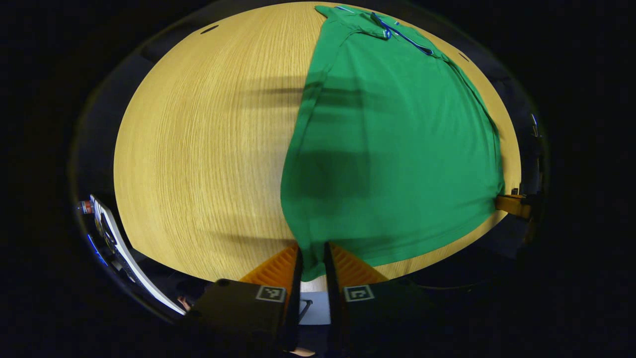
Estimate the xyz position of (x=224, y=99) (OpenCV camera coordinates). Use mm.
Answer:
(-102, -104, 130)

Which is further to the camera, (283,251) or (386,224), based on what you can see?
(386,224)

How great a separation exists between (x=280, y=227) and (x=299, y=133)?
101 mm

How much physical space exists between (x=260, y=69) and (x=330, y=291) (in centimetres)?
24.5

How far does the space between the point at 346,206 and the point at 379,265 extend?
0.321 feet

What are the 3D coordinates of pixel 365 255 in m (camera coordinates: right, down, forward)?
(0.053, 0.089, 0.149)

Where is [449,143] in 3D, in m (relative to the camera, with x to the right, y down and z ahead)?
(0.180, -0.060, 0.155)

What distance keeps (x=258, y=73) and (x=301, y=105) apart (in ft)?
0.259

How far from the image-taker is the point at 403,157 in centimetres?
14.8

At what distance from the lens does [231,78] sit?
12.8cm

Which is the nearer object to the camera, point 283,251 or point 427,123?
point 283,251

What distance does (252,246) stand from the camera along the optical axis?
0.140m

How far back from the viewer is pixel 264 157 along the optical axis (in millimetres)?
136

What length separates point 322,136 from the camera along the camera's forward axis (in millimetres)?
140

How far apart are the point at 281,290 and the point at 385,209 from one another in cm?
12.7

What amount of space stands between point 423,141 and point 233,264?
270 millimetres

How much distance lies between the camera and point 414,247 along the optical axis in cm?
15.7

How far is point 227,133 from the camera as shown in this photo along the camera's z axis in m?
0.132

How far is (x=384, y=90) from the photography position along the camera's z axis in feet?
0.462

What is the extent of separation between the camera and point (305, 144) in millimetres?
139
